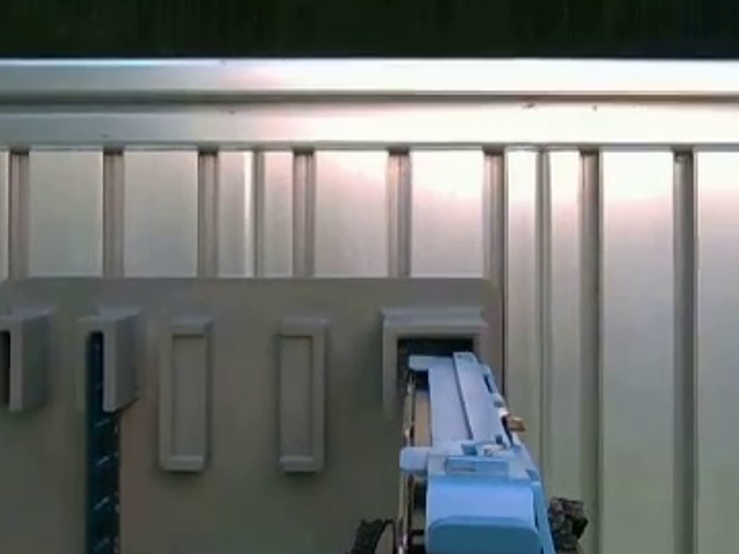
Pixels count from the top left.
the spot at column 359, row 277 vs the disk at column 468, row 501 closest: The disk at column 468, row 501
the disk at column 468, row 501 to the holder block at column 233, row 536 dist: 0.225 m
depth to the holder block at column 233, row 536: 0.339 m
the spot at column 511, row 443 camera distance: 0.174 m
